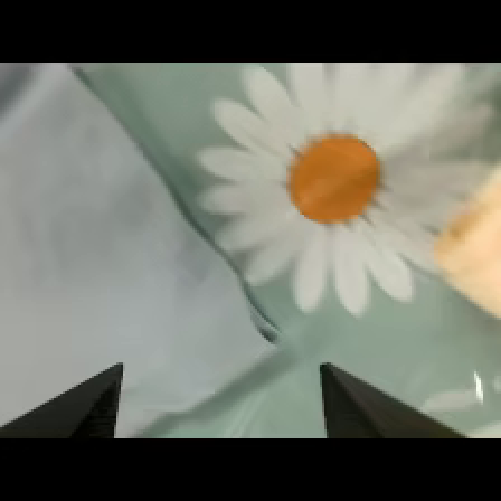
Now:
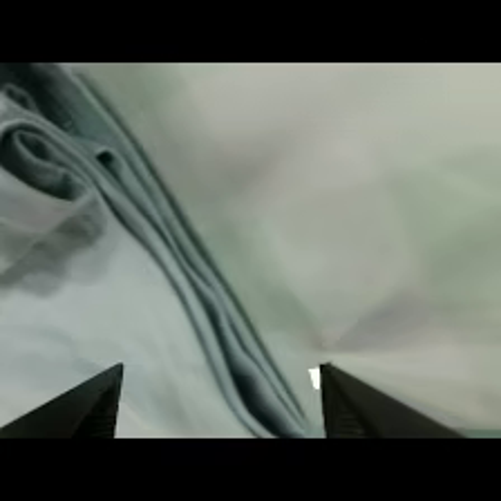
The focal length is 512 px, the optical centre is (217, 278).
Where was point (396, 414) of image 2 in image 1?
on the gripper
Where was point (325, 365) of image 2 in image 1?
on the gripper
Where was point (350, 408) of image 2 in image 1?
on the gripper
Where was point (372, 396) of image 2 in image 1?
on the gripper
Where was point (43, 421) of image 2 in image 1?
on the gripper
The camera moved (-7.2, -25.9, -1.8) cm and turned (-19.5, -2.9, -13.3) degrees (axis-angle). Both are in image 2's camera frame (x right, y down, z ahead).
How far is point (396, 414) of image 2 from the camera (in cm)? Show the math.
In image 1: it moves with the camera, so can't triangulate
Depth by eye ≈ 14.6 cm
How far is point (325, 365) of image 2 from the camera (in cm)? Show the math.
In image 1: it moves with the camera, so can't triangulate
Depth by eye ≈ 19.2 cm
